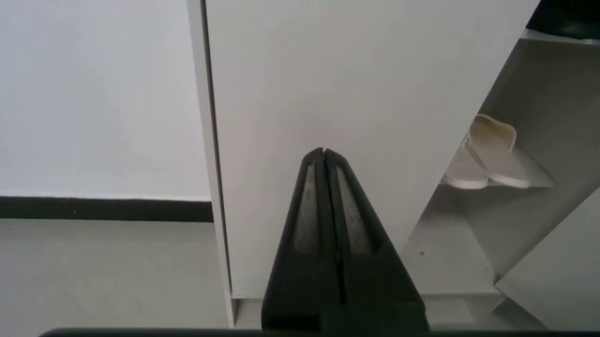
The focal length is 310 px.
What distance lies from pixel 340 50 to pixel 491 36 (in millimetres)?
123

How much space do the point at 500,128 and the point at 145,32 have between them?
1.986ft

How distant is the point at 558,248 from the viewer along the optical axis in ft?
1.503

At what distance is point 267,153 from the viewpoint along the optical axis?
0.977 ft

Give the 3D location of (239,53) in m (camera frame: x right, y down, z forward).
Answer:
(-0.044, -0.090, 0.232)

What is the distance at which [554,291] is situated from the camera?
480 millimetres

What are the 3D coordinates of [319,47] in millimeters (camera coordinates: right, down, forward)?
(17, -97, 236)

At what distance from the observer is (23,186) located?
26.66 inches

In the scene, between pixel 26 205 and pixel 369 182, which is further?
pixel 26 205

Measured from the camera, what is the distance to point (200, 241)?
732 mm

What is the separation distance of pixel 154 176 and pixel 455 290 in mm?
657

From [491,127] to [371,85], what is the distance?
37.5 cm

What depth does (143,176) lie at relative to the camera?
2.219 feet

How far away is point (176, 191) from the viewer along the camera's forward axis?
711mm

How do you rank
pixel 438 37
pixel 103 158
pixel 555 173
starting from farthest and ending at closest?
pixel 103 158, pixel 555 173, pixel 438 37

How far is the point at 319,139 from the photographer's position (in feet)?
0.964

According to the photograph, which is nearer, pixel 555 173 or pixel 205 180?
pixel 555 173

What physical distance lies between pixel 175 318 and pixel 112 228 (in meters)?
0.282

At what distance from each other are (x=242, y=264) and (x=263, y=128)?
22.4cm

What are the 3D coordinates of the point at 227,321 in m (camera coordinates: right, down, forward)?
(-0.141, 0.300, 0.615)

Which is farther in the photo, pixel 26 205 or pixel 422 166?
pixel 26 205

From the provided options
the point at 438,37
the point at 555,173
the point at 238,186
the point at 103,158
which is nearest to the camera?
the point at 438,37

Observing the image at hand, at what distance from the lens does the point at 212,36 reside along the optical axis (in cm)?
22.2
